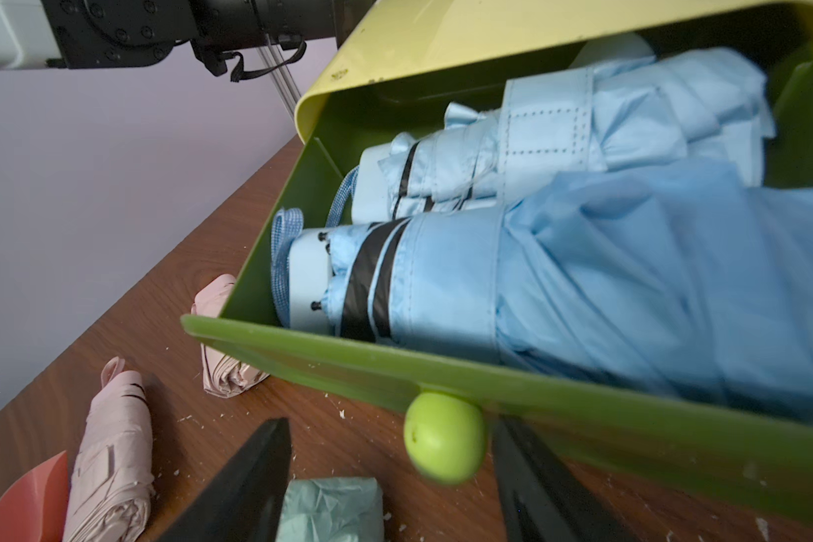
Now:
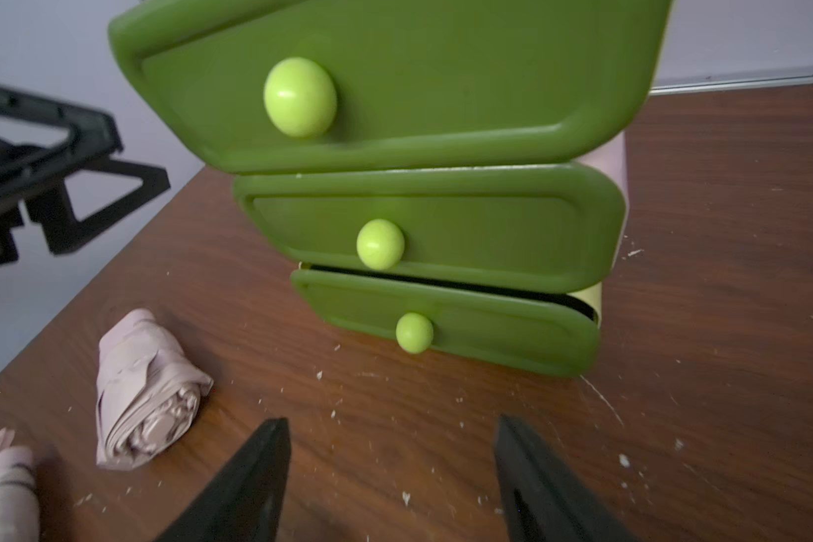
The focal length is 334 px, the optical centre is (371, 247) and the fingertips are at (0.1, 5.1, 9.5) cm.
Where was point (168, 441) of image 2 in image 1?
[255, 381]
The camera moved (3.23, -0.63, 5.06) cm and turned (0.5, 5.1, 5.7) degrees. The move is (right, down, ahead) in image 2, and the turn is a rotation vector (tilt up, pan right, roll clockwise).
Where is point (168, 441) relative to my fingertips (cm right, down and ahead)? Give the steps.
In image 1: (255, 381)
Lens distortion: small
Without the rotation = (255, 381) rotated by (-0.5, -5.1, -5.7) degrees = (235, 402)
Disparity in x = 235 - 168 = 67 px
Pixels from centre = 235 - 371 = -136 px
Depth = (focal length * move right - pixels from centre * move ahead) / disparity = (334 * 3.23 - (-136) * 5.06) / 67 = (1078.82 - (-688.16)) / 67 = 1766.98 / 67 = 26.4 cm
Right of the camera ~ -16.1 cm
Down from the camera ~ 14.4 cm
Offset = (right, down, depth) - fingertips = (-16.1, 14.4, 26.4) - (0.1, 5.1, 9.5) = (-16.2, 9.3, 16.9) cm
Between the fingers? no
